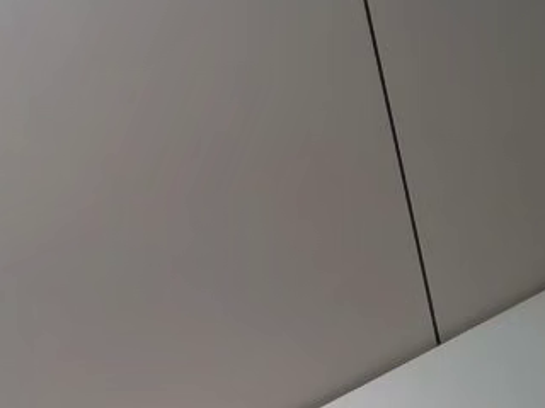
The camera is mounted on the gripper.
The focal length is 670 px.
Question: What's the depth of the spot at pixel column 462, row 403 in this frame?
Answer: About 57.6cm.

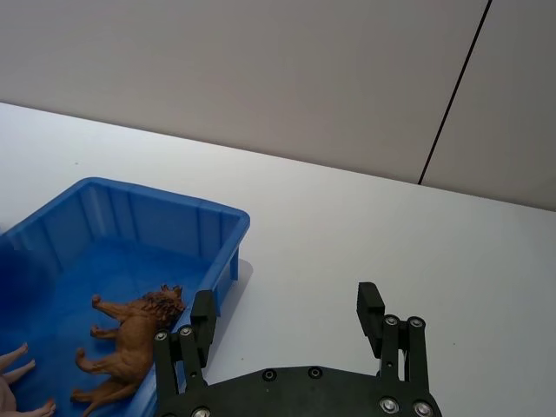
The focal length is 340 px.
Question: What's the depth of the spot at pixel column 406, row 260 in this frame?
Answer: About 40.0cm.

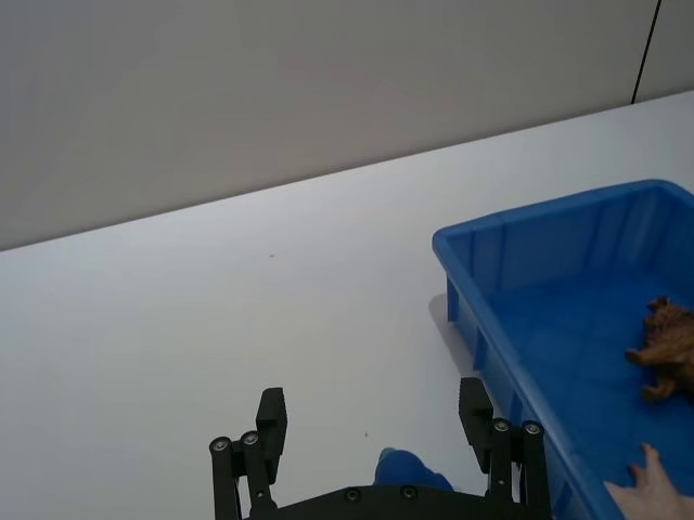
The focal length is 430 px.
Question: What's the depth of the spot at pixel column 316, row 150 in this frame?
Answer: About 51.1cm.

